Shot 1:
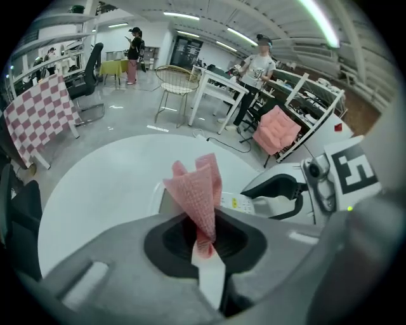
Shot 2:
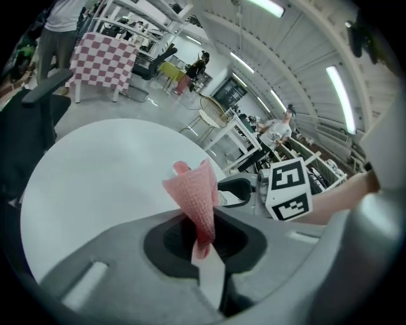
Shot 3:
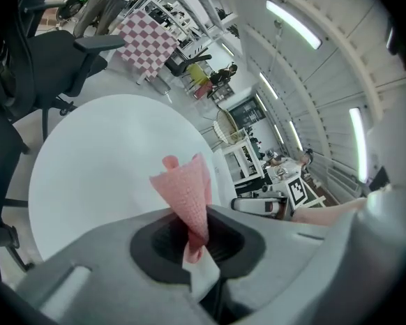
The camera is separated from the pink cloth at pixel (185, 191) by 72 mm.
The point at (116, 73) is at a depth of 759 mm.
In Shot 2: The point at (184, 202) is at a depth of 71 mm.
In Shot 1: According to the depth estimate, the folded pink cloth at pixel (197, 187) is 72 mm from the camera.
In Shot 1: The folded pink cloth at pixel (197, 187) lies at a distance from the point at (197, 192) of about 4 mm.
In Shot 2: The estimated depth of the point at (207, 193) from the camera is 77 mm.
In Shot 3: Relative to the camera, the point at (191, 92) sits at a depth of 2723 mm.
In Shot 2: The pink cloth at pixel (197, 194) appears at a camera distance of 72 mm.
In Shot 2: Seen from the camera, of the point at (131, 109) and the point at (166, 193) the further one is the point at (131, 109).
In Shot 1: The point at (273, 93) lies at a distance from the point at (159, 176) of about 3484 mm.
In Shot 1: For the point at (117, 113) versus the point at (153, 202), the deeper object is the point at (117, 113).
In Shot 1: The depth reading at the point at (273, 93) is 2094 mm.
